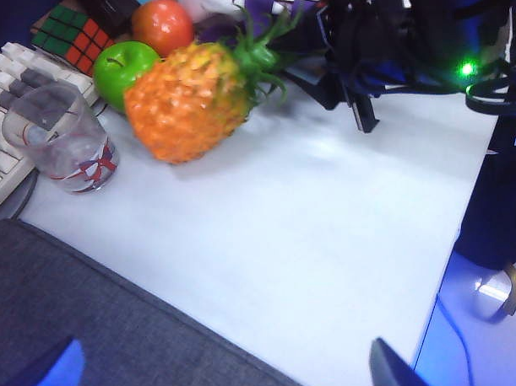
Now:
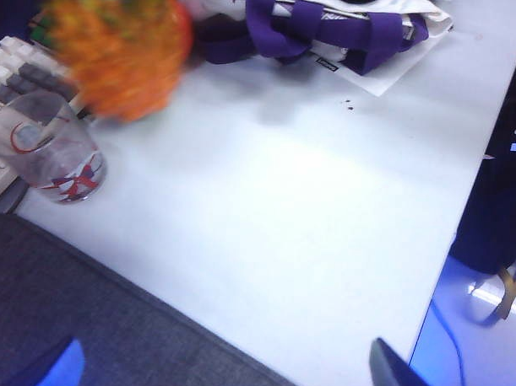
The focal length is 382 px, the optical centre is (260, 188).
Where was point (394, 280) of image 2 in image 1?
[399, 278]
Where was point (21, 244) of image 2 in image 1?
[26, 249]
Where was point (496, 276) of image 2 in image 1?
[503, 271]
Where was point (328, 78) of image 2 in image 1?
hidden
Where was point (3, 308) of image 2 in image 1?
[9, 312]
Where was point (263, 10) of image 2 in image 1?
[262, 9]
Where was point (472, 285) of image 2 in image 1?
[478, 281]
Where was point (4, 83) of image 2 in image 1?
[7, 88]
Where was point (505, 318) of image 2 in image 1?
[512, 314]
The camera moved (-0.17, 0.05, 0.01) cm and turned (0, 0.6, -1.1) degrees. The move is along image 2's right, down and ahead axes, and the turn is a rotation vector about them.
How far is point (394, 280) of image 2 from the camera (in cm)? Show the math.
Same point in image 1: (399, 278)
Lens distortion: small
Corrected for the turn = (399, 278) rotated by (0, -0.6, 1.1) degrees = (393, 280)
Parallax in x = 393 - 394 = -1 px, too small to triangulate
Depth ~ 33.8 cm
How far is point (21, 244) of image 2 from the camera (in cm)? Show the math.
Same point in image 1: (26, 249)
Lens distortion: small
Corrected for the turn = (26, 249) rotated by (0, -0.6, 1.1) degrees = (19, 245)
Parallax in x = 19 - 21 = -2 px, too small to triangulate
Depth ~ 35.7 cm
